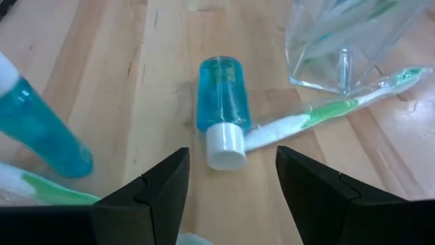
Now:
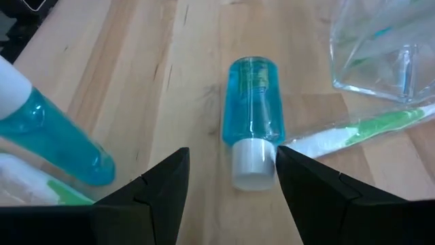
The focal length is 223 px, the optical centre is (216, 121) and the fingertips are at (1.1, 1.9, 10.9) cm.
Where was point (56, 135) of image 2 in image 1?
[41, 122]
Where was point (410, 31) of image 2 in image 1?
[347, 36]
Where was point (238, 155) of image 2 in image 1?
[212, 138]
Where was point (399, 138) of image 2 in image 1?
[341, 122]
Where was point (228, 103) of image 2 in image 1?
[200, 95]
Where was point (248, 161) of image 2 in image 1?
[220, 141]
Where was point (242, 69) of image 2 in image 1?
[212, 66]
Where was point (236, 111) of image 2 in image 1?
[207, 101]
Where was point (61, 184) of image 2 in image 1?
[37, 177]
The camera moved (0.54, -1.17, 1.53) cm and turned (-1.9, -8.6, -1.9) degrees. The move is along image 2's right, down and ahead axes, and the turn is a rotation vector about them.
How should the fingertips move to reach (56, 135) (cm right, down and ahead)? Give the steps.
In image 1: (41, 122)
Lens distortion: small
Corrected for the turn = (41, 122) rotated by (1.9, 8.6, 1.9) degrees = (90, 110)
Disparity in x = 90 - 56 = 34 px
Pixels from centre = 90 - 216 = -126 px
Depth = (focal length * move right - pixels from centre * move ahead) / disparity = (223 * 0.54 - (-126) * 1.53) / 34 = (120.42 - (-192.78)) / 34 = 313.2 / 34 = 9.2 cm
Right of the camera = (x - centre x) * depth / focal length = (56 - 216) * 9.2 / 223 = -6.6 cm
Down from the camera = (y - centre y) * depth / focal length = (135 - 121) * 9.2 / 223 = 0.6 cm
From the fingertips = (right, down, depth) - fingertips = (-6.6, 0.6, 9.2) - (1.1, 1.9, 10.9) = (-7.7, -1.3, -1.7) cm
Between the fingers? no
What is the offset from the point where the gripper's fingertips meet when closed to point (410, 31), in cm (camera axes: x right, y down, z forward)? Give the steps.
In image 1: (347, 36)
Lens distortion: small
Corrected for the turn = (347, 36) rotated by (1.9, 8.6, 1.9) degrees = (403, 23)
Disparity in y = 23 - 31 = -8 px, too small to triangulate
Depth: about 12.8 cm
Right of the camera: about 11.3 cm
Down from the camera: about -5.2 cm
From the fingertips = (right, down, depth) - fingertips = (11.3, -5.2, 12.8) - (1.1, 1.9, 10.9) = (10.2, -7.1, 1.9) cm
Between the fingers? no
